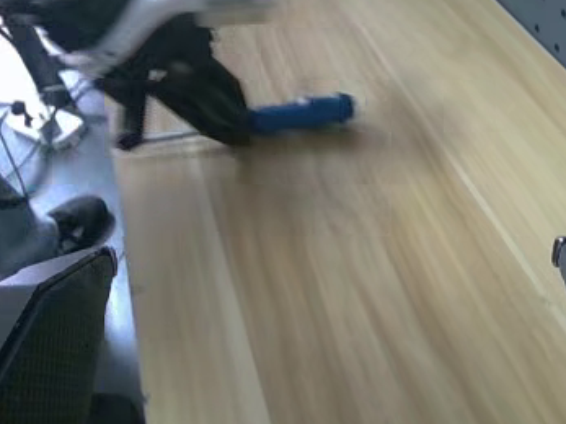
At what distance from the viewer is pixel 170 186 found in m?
0.411

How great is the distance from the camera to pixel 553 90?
418mm

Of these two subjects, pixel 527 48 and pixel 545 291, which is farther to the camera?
pixel 527 48

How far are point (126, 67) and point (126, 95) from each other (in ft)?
0.092

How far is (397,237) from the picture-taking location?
0.354 meters

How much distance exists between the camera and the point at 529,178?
1.216 feet

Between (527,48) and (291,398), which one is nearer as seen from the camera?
(291,398)

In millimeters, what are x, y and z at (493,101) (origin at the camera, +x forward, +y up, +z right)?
(419, 72, 137)

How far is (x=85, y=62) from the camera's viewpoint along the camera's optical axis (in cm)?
33.3

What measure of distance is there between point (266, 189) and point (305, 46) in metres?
0.150

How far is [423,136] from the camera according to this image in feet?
1.341

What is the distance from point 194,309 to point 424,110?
0.200 meters

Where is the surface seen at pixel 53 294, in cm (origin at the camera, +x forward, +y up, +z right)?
(8.0, -1.0, -2.9)

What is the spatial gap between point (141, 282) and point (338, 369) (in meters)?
0.125

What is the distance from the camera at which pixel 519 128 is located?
0.399 m

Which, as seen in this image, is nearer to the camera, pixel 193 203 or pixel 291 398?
pixel 291 398

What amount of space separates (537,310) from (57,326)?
27.8cm

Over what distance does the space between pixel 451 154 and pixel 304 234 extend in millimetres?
106

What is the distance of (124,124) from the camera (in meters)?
0.391

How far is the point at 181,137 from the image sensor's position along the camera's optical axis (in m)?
0.440

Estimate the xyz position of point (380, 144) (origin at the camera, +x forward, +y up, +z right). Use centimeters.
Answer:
(40.9, 4.3, 6.2)
